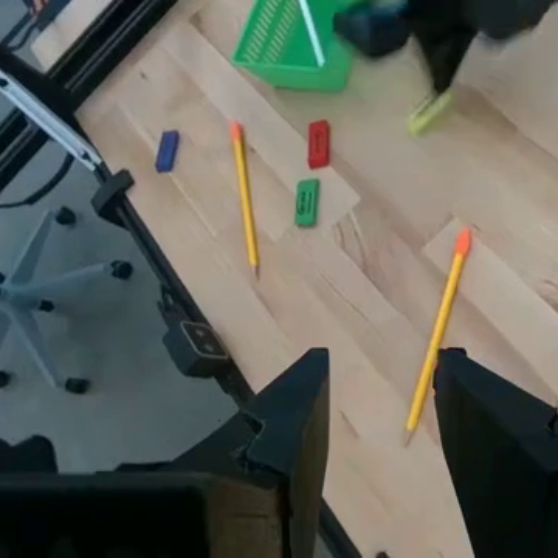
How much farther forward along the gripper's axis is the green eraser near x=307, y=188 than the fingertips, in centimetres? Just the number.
40.1
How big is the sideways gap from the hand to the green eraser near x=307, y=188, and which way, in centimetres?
4.4 left
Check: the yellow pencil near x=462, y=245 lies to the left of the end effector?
no
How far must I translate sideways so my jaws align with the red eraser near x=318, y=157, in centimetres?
3.3 left
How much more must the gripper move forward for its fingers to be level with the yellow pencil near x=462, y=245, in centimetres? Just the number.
31.2
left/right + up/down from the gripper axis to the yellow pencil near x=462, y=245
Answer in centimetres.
9.1 right / 6.4 down
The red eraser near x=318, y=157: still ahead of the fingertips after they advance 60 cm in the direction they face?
no
